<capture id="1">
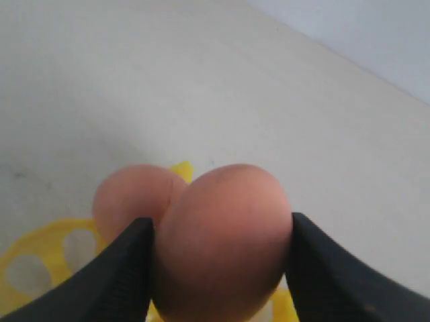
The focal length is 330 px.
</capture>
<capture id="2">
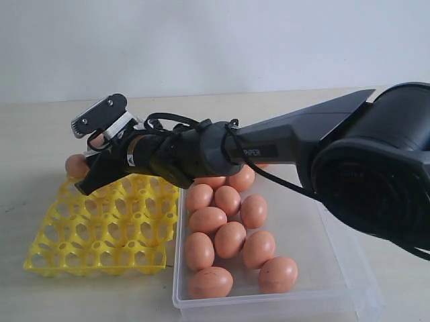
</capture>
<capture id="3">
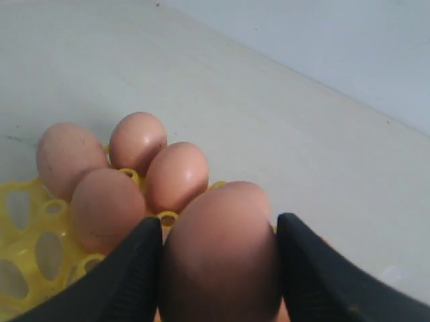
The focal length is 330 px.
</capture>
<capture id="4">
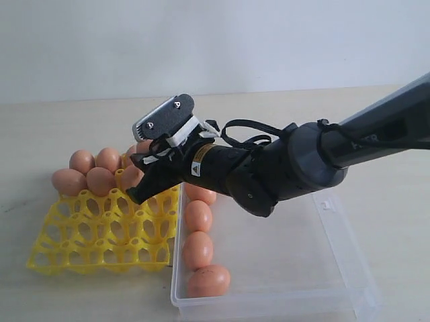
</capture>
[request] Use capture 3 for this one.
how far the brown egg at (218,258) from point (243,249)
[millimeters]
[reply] 8mm
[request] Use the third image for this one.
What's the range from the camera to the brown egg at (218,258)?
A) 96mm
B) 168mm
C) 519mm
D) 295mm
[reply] A)
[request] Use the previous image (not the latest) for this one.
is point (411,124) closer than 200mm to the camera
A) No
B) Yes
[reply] A)
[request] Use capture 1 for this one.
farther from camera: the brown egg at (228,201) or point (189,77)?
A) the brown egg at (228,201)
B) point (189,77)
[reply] B)
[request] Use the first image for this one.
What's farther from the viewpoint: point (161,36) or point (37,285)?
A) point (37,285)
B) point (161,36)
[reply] B)
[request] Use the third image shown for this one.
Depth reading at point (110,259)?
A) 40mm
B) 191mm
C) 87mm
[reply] C)
